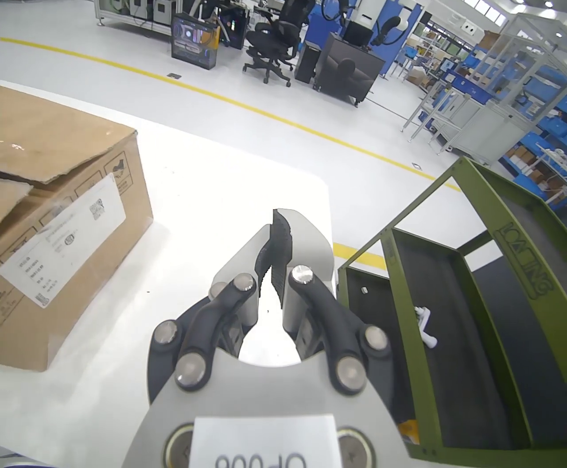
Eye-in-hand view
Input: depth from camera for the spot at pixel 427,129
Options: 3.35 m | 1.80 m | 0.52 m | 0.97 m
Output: 3.35 m
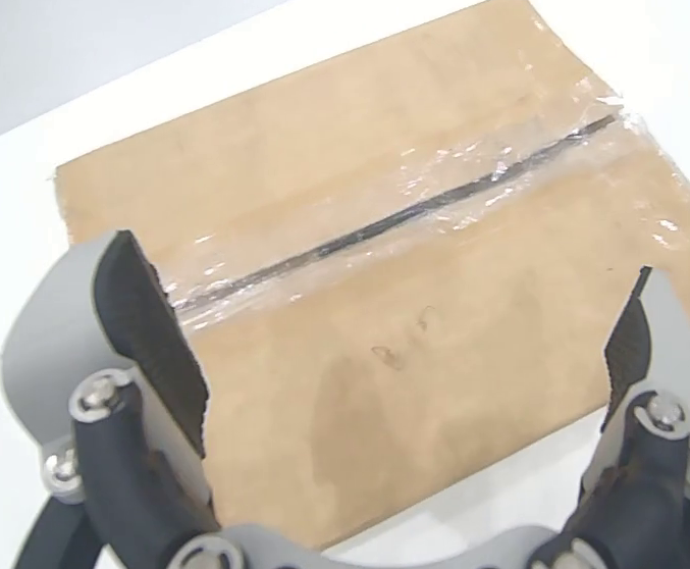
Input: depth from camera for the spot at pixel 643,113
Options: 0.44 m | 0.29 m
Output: 0.44 m
